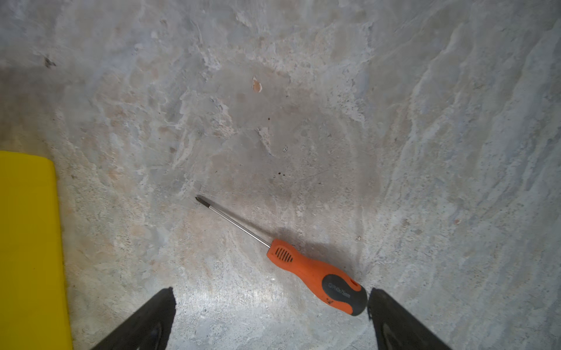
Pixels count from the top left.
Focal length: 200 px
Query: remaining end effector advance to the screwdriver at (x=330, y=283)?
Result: 0.037 m
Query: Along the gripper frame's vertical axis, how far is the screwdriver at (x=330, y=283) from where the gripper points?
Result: Down 0.039 m
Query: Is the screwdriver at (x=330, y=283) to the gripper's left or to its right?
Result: Right
